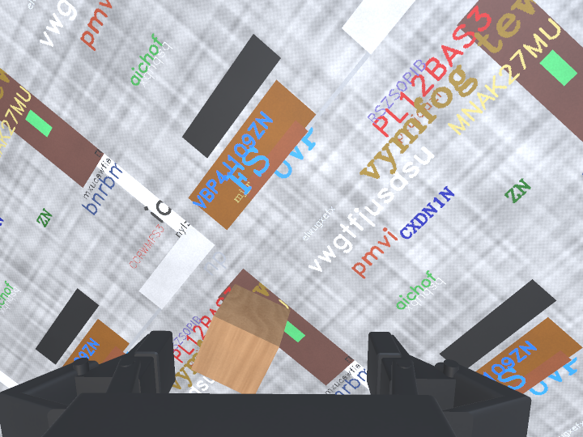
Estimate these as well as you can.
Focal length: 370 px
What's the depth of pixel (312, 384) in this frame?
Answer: 22.4 centimeters.
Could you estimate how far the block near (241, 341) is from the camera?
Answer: 18.1 centimeters.
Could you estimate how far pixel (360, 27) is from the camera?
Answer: 16.8 centimeters.
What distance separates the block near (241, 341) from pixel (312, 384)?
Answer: 7.0 centimeters.
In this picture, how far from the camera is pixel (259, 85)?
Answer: 18.1 centimeters.
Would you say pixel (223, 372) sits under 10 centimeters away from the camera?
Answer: No.
